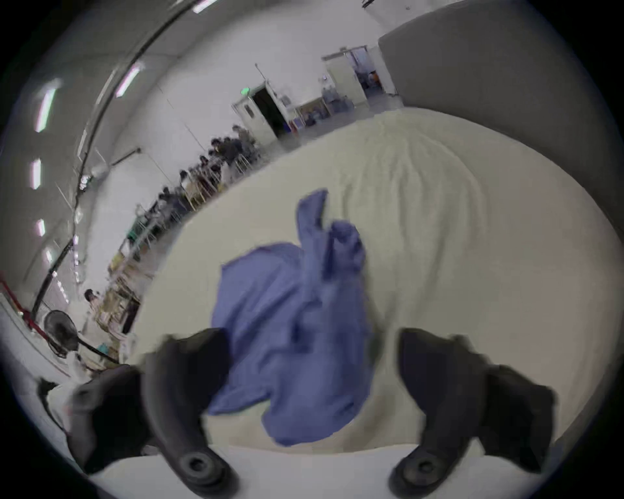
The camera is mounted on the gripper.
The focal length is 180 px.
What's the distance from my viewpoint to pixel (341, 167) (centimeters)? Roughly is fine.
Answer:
58 cm
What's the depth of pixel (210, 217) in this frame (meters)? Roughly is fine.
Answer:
1.04 m
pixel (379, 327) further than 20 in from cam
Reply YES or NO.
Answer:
NO
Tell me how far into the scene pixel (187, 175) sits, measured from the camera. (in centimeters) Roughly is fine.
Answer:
429 cm
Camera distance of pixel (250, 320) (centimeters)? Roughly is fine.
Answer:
31 cm
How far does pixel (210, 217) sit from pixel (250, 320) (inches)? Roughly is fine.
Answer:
38 in
